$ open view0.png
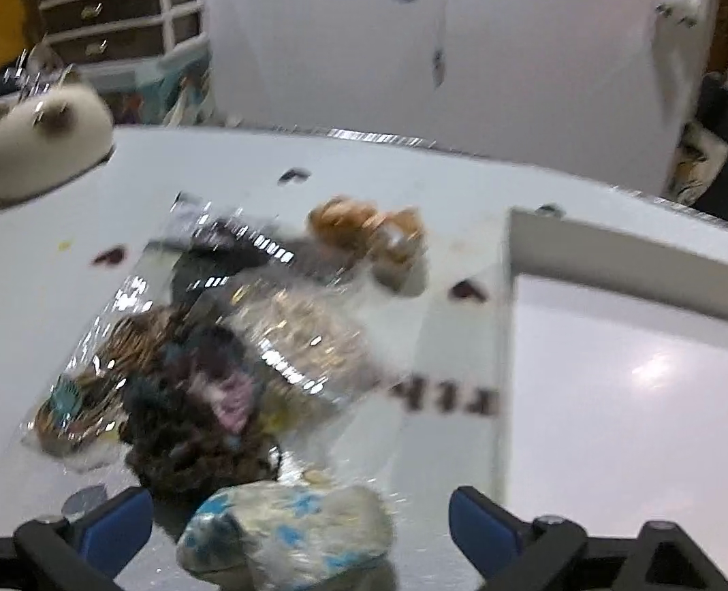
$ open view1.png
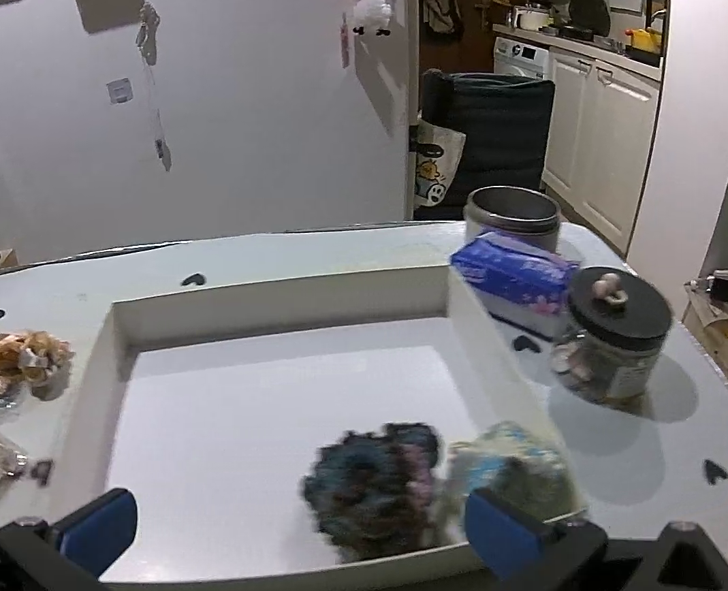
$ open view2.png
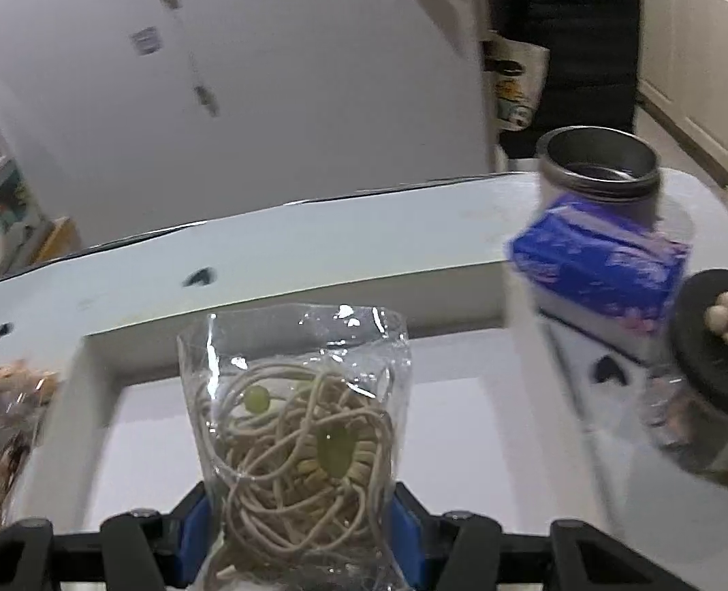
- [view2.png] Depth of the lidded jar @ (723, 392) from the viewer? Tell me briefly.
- 20.4 centimeters from the camera.
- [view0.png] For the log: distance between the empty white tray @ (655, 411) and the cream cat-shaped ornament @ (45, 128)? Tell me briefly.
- Somewhere around 62.3 centimeters.
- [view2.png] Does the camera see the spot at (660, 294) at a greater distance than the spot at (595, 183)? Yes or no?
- No
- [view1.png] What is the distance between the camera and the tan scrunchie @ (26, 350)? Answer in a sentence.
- It's 38.5 centimeters away.
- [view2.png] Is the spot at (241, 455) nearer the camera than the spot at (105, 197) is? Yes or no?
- Yes
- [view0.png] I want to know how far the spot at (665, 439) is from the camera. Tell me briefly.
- 27.5 centimeters.
